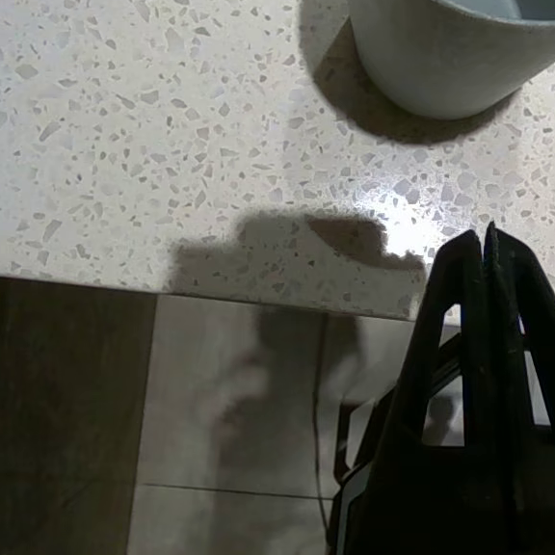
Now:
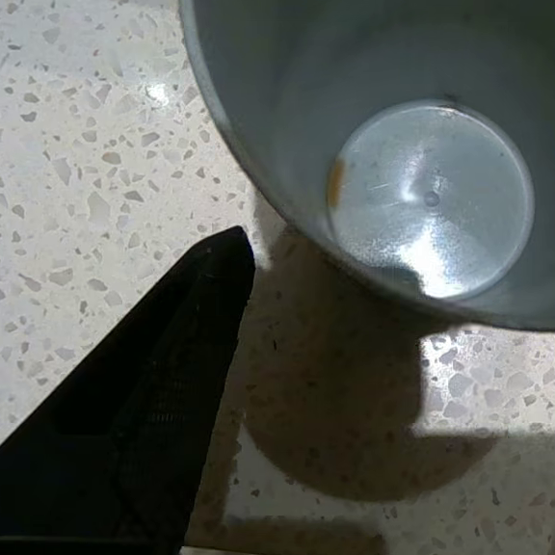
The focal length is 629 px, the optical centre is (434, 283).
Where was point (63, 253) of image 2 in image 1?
[149, 78]
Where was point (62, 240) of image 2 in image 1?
[147, 67]
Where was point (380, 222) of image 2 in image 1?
hidden
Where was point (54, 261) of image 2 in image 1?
[143, 85]
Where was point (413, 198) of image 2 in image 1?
hidden
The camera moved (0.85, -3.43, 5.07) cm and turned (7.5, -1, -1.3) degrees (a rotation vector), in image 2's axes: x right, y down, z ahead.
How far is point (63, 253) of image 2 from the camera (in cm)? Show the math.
Same point in image 1: (149, 78)
Lens distortion: small
Corrected for the turn = (149, 78) rotated by (-7.5, 1, 1.3) degrees = (175, 161)
Shift in x = 175 - 63 = 112 px
Pixels from centre = 175 - 434 = -259 px
Depth = (focal length · move right - pixels from centre · move ahead) / shift = (629 · 0.85 - (-259) · 5.07) / 112 = (534.65 - (-1313.13)) / 112 = 1847.78 / 112 = 16.5 cm
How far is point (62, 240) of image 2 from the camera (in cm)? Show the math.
Same point in image 1: (147, 67)
Lens distortion: small
Corrected for the turn = (147, 67) rotated by (-7.5, 1, 1.3) degrees = (174, 151)
Shift in x = 174 - 62 = 112 px
Pixels from centre = 174 - 434 = -260 px
Depth = (focal length · move right - pixels from centre · move ahead) / shift = (629 · 0.85 - (-260) · 5.07) / 112 = (534.65 - (-1318.2)) / 112 = 1852.85 / 112 = 16.5 cm
